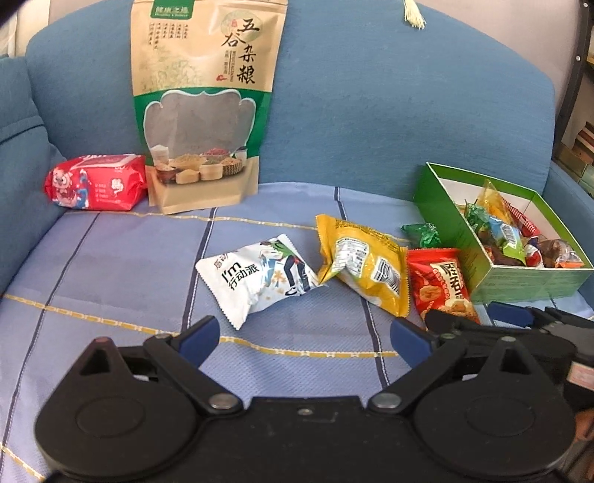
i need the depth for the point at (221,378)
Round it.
That's 17cm.
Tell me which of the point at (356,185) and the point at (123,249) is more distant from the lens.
It would be the point at (356,185).
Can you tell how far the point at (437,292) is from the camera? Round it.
That's 25cm.
